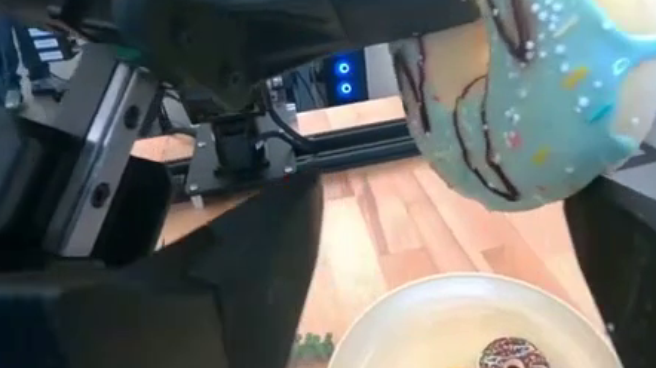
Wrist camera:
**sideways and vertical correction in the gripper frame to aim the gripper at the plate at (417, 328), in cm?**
right: 0.3, down: 22.6

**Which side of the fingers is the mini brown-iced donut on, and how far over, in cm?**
right: 6.5

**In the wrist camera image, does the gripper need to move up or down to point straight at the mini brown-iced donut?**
down

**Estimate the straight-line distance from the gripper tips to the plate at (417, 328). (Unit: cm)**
29.8

